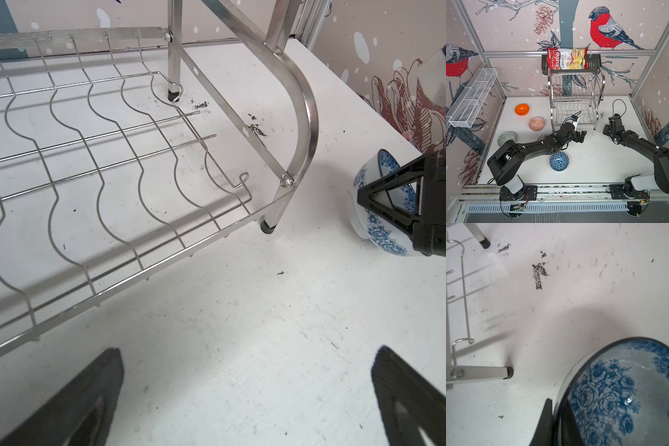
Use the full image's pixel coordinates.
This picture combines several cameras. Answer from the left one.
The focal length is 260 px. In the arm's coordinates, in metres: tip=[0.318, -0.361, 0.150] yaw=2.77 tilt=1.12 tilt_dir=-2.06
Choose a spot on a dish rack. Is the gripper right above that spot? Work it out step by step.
Dish rack: at (305, 118)
Spot straight below the gripper: (199, 391)
Offset right in the picture ≈ 0.046 m
Offset up in the picture ≈ 0.151 m
Picture right, in the arm's axes = (cos(yaw), sin(yaw)) = (cos(2.77), sin(2.77)) = (-0.932, 0.363)
Picture up, in the arm's axes = (-sin(yaw), cos(yaw)) = (-0.363, -0.932)
Move = offset right × picture right + offset up × picture up = 0.046 × (-0.932, 0.363) + 0.151 × (-0.363, -0.932) = (-0.098, -0.124) m
New position = tip + move = (0.318, -0.361) + (-0.098, -0.124) = (0.220, -0.485) m
Length of the move = √((-0.098)² + (-0.124)²) = 0.158 m
Lined up (within 0.02 m)? 0.158 ≥ 0.02, so no
